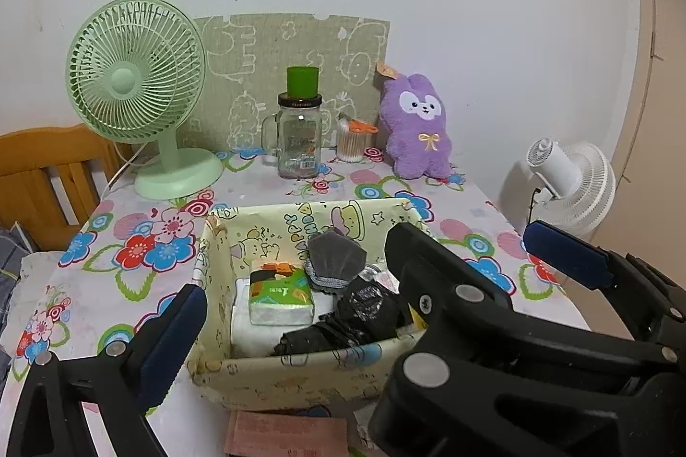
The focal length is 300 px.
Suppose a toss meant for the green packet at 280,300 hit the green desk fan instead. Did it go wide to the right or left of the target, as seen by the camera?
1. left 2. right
1. left
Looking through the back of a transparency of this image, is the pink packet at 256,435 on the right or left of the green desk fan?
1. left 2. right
1. left
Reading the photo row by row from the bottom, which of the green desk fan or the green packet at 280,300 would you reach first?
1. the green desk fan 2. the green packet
2. the green packet
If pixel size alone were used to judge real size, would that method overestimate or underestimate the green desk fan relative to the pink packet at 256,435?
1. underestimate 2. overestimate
1. underestimate
